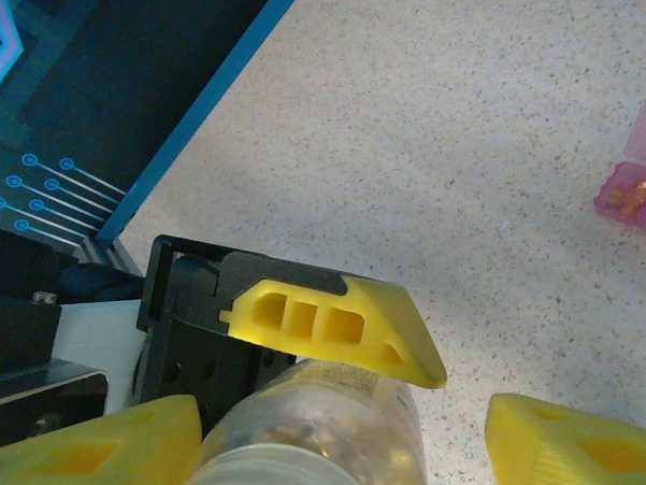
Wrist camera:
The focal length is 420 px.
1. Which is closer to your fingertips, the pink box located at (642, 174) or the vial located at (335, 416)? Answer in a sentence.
Looking at the pink box located at (642, 174) and the vial located at (335, 416), the one closer to the robot's fingers is the vial.
